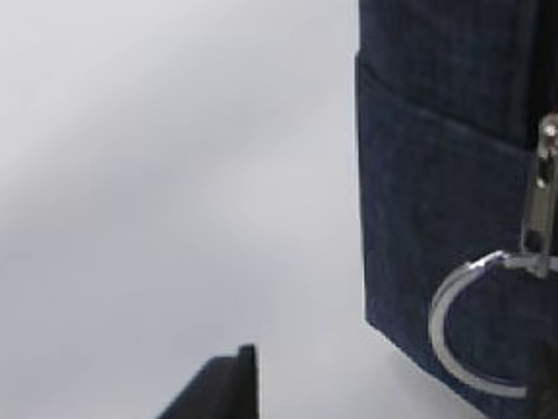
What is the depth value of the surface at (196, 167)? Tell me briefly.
Close to 31.0 cm.

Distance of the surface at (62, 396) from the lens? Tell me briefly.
Around 24.2 cm.

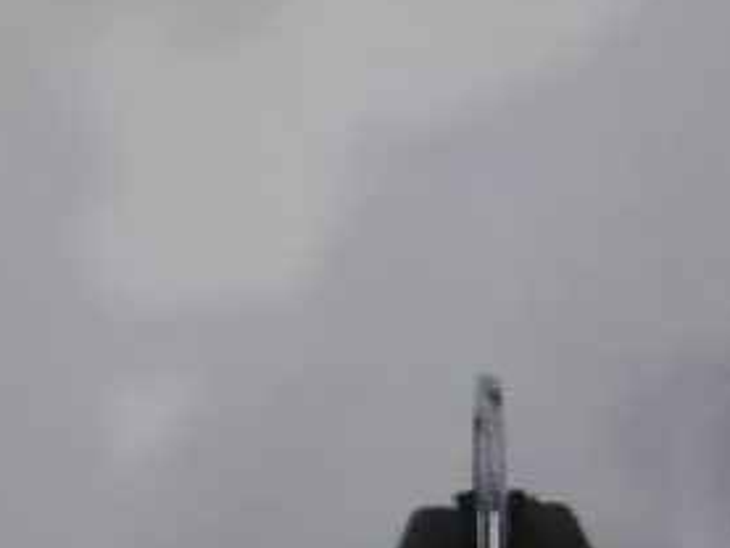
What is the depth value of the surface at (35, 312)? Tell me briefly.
Close to 29.9 cm.

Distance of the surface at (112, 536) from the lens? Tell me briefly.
Around 27.3 cm.

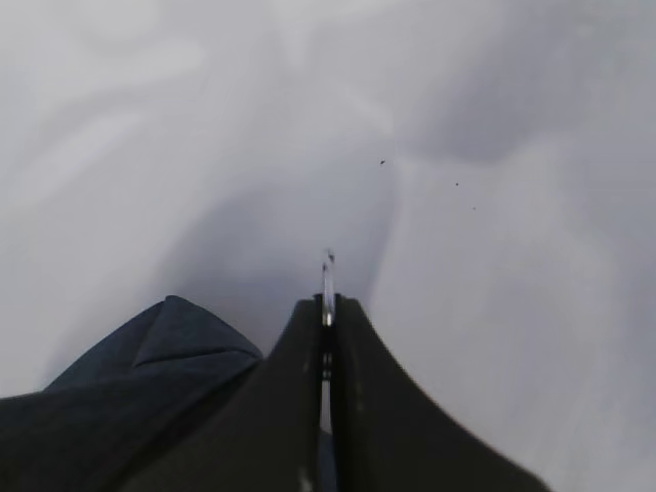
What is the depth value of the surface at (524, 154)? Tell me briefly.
Close to 22.6 cm.

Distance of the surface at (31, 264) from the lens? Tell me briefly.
Around 26.6 cm.

